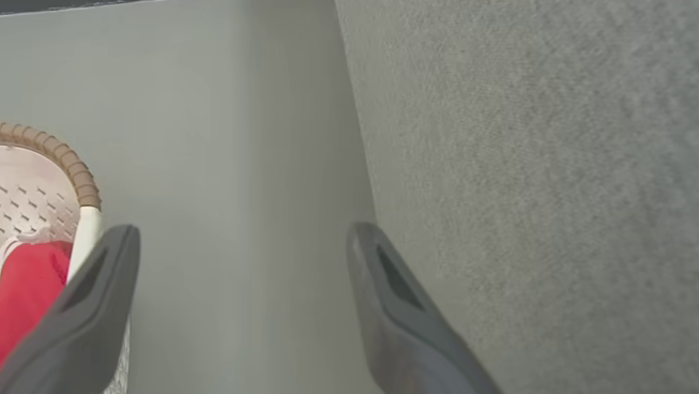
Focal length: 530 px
the spot at column 319, row 178 to the spot at column 460, row 11 dist (cm) = 28
the spot at column 163, row 118 depth from viewpoint (cm) = 46
sensor-to-spot at column 460, row 11 distance (cm) = 17
sensor-to-spot at column 319, row 178 distance (cm) = 44
the spot at column 95, row 110 camera range (cm) = 46
